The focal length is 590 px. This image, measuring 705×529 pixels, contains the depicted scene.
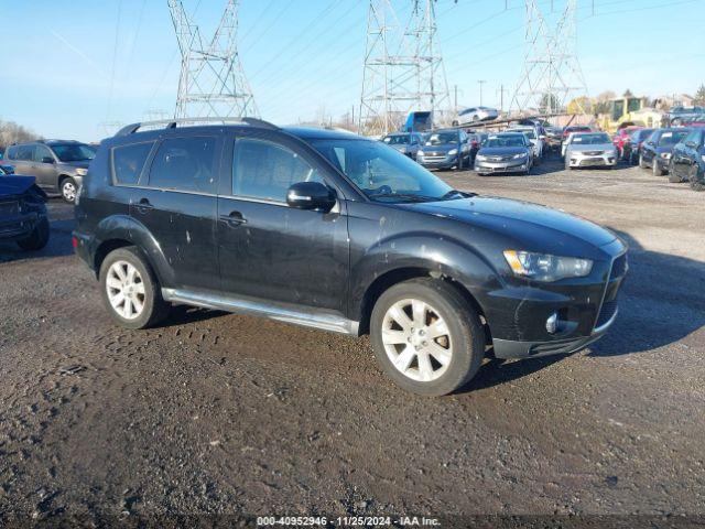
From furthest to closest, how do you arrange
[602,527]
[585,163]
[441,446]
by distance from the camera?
[585,163], [441,446], [602,527]

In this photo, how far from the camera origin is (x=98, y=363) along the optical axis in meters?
4.66

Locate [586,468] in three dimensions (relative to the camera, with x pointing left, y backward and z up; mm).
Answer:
(-1242, -3119, -1084)

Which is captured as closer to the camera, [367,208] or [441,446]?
[441,446]

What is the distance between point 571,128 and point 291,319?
35654 mm

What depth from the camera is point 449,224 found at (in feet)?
12.8

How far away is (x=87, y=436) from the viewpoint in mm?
3498

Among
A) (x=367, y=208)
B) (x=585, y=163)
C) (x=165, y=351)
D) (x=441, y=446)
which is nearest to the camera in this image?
(x=441, y=446)

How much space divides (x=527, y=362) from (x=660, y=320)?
70.7 inches

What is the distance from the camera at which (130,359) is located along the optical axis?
15.4 ft

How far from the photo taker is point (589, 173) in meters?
23.1

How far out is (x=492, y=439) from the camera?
135 inches

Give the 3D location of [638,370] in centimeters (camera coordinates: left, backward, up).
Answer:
(-210, -432, -78)

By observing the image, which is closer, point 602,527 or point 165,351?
point 602,527

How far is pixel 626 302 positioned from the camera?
6.00 meters

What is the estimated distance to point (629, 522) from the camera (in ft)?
8.77

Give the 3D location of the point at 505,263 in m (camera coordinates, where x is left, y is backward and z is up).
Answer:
(-0.96, -3.69, 0.00)

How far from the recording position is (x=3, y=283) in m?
7.50

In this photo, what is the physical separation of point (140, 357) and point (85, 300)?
2.29 meters

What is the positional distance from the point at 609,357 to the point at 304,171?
2.76m

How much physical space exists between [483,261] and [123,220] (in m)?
3.35

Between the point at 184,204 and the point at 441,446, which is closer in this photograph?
the point at 441,446

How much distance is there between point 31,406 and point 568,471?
3384mm
